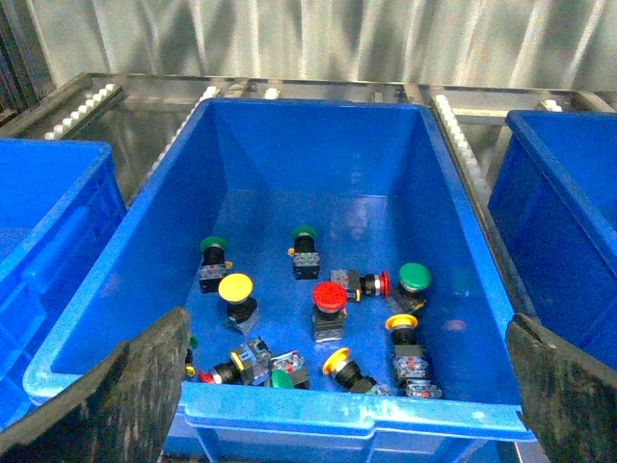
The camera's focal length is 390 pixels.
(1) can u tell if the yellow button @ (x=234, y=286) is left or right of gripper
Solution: left
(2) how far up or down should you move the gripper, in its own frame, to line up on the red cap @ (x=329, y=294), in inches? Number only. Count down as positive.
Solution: 8.1
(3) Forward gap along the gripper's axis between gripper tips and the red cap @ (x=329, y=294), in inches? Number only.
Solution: 10.6
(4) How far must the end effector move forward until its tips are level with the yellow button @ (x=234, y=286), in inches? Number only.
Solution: 11.3
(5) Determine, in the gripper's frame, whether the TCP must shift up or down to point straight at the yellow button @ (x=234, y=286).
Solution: down
